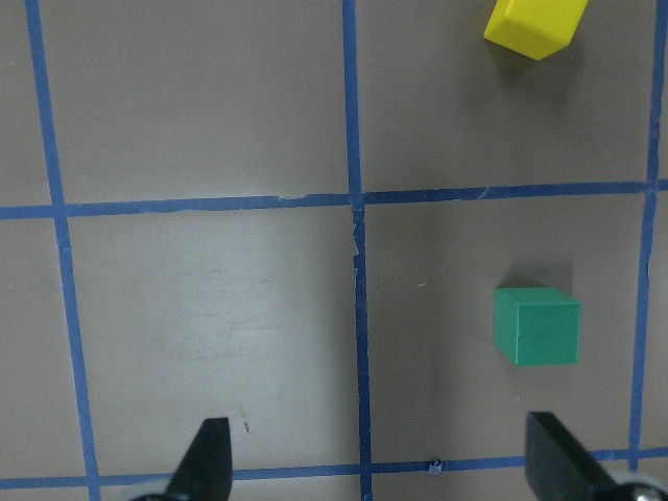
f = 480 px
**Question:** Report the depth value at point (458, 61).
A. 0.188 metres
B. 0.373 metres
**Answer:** B. 0.373 metres

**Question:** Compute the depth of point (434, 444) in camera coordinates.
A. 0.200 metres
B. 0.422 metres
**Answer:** B. 0.422 metres

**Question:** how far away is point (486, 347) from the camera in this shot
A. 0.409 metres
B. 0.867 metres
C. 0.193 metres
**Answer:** A. 0.409 metres

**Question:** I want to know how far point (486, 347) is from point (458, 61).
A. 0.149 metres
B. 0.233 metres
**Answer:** B. 0.233 metres

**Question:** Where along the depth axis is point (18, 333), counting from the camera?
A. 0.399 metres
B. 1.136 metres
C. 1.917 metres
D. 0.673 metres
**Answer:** A. 0.399 metres

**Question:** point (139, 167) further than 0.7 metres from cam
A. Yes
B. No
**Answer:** B. No

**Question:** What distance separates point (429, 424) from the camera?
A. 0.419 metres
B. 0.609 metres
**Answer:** A. 0.419 metres

